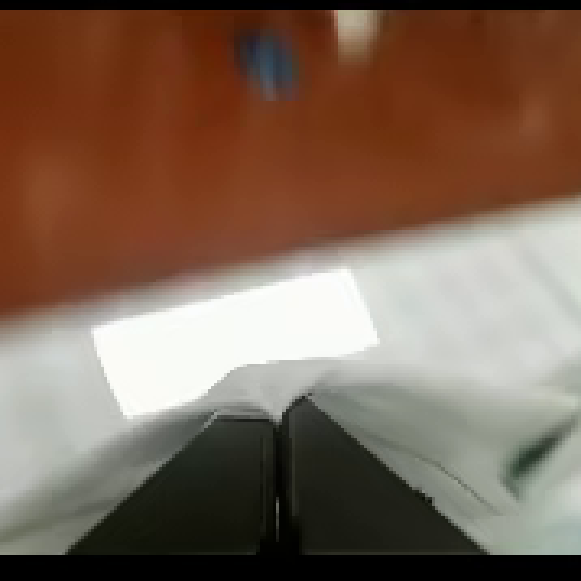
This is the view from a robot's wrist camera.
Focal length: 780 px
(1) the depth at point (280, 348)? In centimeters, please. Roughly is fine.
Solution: 86
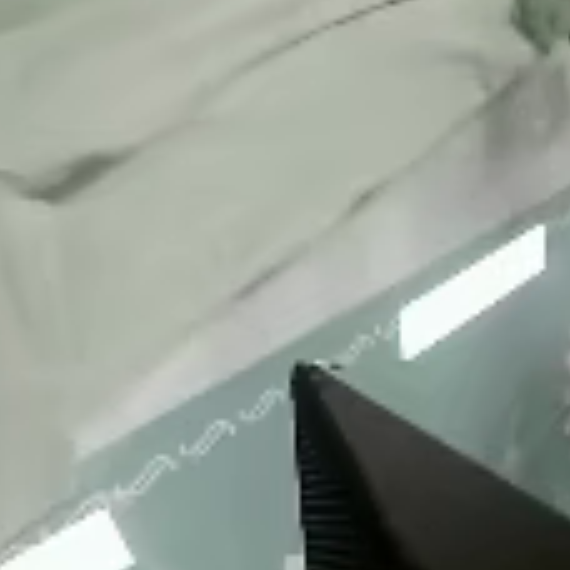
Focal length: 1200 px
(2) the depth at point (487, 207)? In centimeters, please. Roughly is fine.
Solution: 61
